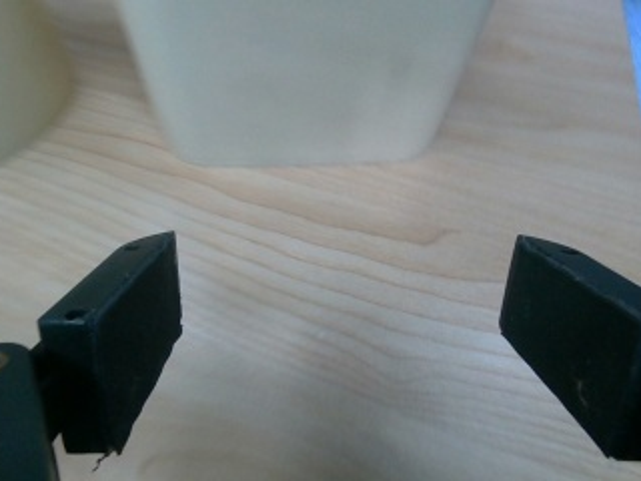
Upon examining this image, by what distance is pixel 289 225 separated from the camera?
0.194 m

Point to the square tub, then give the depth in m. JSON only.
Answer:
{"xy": [305, 81], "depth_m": 0.175}

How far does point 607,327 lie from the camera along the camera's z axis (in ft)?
0.237

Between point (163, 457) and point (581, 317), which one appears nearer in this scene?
point (581, 317)

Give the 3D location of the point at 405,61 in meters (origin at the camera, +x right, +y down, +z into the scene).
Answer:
(0.033, -0.071, 0.173)

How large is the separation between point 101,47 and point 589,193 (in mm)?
290

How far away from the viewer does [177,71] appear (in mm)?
166

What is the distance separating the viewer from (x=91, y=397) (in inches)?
2.52

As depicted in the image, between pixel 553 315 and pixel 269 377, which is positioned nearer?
pixel 553 315

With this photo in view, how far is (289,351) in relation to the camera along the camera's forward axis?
0.159m

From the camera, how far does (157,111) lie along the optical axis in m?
0.189

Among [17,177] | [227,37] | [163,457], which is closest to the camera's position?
[163,457]

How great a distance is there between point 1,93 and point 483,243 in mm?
226

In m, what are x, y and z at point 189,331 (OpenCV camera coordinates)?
(-0.049, 0.034, 0.161)

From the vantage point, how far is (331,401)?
15.0cm

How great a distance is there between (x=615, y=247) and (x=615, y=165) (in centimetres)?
5.7

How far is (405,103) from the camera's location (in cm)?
19.2
